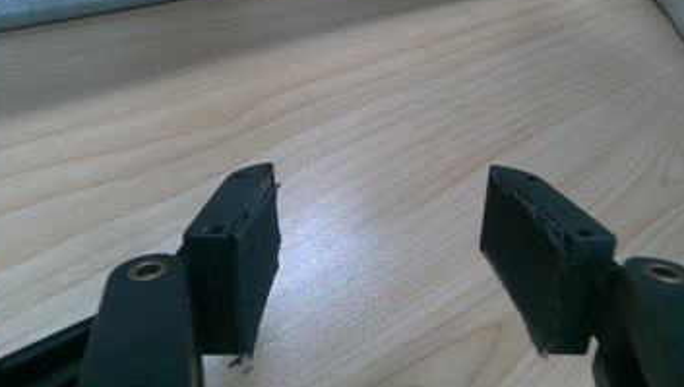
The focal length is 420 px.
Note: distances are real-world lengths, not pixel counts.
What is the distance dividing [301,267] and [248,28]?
0.124m

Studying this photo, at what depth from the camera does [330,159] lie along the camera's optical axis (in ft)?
0.569

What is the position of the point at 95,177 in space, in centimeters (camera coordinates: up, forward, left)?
(0.6, 14.7, 8.5)

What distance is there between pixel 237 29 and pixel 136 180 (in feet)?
0.304

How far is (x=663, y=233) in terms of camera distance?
0.195m

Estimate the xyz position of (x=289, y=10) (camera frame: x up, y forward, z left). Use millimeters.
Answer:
(94, 218, 27)

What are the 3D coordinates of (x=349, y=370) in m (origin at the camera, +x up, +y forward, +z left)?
(-0.056, 0.131, -0.002)

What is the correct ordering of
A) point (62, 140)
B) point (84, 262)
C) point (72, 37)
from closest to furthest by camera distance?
point (84, 262)
point (62, 140)
point (72, 37)

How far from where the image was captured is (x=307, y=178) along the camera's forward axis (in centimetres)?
16.6

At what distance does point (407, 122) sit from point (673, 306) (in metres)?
0.144

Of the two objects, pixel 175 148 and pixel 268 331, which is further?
pixel 175 148

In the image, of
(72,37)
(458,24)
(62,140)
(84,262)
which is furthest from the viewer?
(458,24)

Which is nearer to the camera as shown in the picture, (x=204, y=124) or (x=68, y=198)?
(x=68, y=198)

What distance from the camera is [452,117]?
204mm

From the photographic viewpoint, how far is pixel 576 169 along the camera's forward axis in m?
0.205

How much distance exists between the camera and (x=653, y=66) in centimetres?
27.6

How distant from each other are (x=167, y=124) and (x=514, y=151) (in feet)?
0.509

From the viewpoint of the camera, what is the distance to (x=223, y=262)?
0.252ft

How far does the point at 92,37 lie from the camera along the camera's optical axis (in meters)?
0.179

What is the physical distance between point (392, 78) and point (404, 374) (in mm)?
138

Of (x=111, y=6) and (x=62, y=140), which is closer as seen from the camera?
(x=62, y=140)

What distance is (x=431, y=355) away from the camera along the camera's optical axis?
139mm
